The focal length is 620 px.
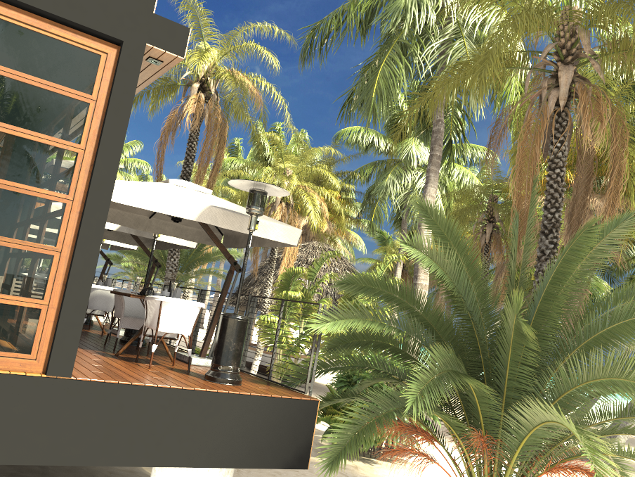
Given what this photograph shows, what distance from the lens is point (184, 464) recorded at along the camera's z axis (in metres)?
5.77

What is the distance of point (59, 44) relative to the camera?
5.34 meters

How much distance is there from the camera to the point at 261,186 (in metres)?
7.02

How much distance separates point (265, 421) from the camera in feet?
20.4

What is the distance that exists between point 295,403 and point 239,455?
0.75 metres

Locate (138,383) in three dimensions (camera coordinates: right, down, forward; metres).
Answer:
(-1.58, 1.28, 5.59)

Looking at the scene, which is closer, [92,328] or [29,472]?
[29,472]

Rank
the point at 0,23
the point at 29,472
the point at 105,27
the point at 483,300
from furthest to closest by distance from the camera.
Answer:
the point at 29,472
the point at 483,300
the point at 105,27
the point at 0,23

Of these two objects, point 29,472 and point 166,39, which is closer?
point 166,39

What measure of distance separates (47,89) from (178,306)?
8.82 ft

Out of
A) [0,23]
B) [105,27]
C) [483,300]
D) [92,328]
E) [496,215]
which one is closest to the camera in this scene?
[0,23]

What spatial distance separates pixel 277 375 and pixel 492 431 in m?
9.86

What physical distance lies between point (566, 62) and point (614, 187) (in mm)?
2340

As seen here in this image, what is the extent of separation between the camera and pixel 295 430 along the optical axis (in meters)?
6.40

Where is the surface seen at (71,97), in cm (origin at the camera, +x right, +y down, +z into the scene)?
(-211, -121, 538)

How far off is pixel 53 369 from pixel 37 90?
2320 millimetres

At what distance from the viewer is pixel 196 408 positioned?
19.2 feet

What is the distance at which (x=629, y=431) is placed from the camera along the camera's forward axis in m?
7.36

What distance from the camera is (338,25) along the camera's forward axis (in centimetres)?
1701

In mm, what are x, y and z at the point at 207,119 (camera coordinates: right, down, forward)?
(-3846, -4148, 21841)

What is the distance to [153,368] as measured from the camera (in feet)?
22.6

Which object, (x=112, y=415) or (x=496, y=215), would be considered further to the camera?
(x=496, y=215)

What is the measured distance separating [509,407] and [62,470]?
5.99m
